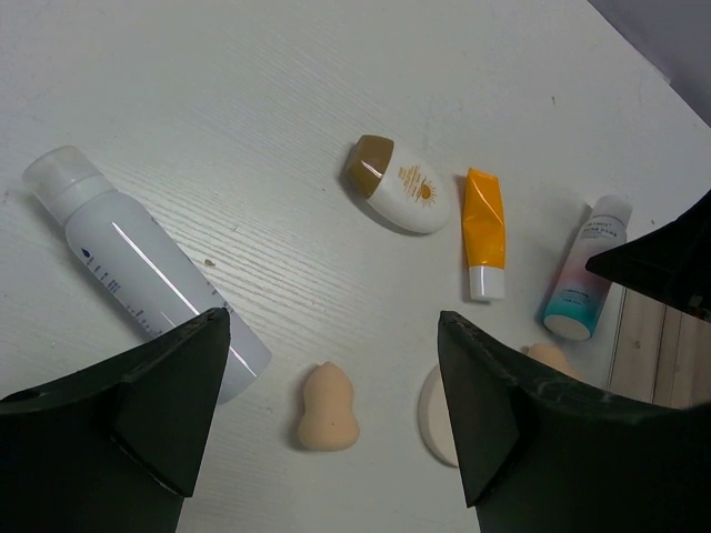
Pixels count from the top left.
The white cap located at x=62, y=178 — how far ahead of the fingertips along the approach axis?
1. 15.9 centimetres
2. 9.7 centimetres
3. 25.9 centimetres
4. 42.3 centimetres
2
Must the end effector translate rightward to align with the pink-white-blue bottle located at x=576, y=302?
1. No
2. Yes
2
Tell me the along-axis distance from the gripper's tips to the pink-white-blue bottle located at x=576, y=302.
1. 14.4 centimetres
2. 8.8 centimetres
1
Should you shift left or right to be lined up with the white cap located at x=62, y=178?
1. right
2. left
2
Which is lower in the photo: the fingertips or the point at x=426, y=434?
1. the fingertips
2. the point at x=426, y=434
2
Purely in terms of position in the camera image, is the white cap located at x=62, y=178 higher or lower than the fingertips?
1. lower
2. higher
2
